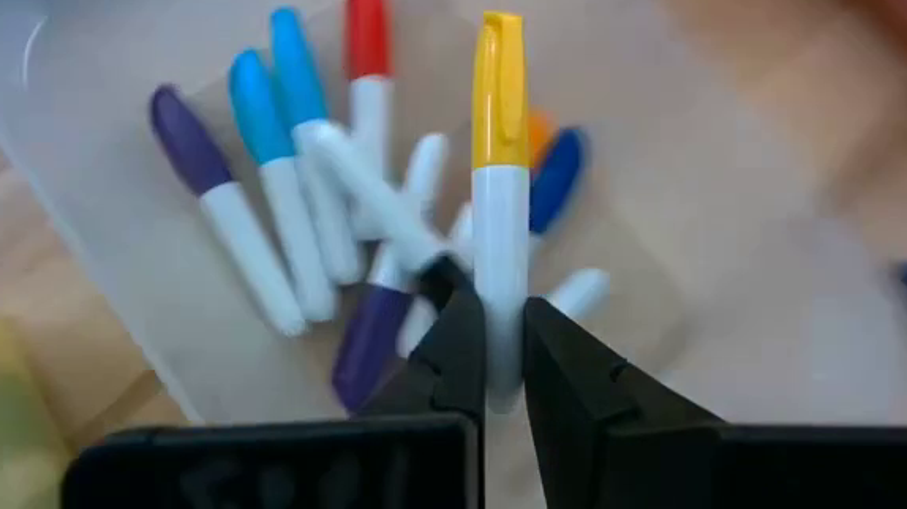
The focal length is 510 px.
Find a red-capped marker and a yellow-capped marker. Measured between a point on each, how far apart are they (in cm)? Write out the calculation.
Red-capped marker: at (368, 18), depth ≈ 16.3 cm
Yellow-capped marker: at (501, 177), depth ≈ 10.5 cm
Gap across the image ≈ 6.8 cm
Depth gap = 16.3 − 10.5 = 5.8 cm
Total distance = √(gap across the image² + depth gap²) = √(6.8² + 5.8²) = 8.9 cm
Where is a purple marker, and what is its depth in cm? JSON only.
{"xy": [365, 351], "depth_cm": 14.4}
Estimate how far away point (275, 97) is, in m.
0.16
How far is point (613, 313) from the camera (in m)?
0.17
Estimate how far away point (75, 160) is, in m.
0.16
